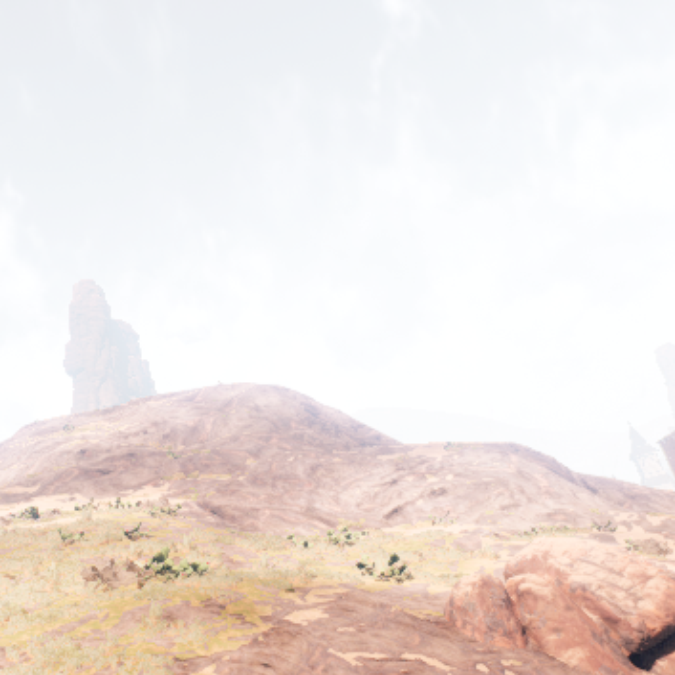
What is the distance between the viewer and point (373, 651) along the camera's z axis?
897 centimetres

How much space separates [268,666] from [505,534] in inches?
791

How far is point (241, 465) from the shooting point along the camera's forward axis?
34408 mm

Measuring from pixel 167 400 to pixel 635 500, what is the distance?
36.3 meters

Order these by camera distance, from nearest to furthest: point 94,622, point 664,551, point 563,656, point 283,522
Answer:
point 94,622 < point 563,656 < point 664,551 < point 283,522

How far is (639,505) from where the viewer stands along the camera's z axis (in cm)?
4088

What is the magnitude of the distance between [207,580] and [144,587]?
126cm

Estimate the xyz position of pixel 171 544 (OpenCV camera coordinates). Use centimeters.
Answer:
(-433, 544, 1498)

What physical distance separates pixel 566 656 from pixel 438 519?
1831 centimetres

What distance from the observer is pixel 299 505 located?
96.3 ft

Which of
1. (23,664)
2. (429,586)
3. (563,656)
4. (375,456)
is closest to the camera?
(23,664)

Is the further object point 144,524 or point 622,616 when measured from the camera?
point 144,524

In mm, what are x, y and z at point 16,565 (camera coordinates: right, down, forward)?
(-6925, 4987, 12051)

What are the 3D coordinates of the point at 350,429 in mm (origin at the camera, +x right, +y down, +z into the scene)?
(728, 7695, 48372)

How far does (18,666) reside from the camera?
7.11 m

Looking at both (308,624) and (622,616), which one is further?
(622,616)

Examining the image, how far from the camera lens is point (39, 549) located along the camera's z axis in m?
13.6

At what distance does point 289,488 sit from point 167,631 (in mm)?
23000

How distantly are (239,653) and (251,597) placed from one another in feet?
7.37

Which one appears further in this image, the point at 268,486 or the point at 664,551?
the point at 268,486

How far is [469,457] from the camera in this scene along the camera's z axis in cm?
3628

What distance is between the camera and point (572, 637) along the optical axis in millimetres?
10676

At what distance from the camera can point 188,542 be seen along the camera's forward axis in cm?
1458
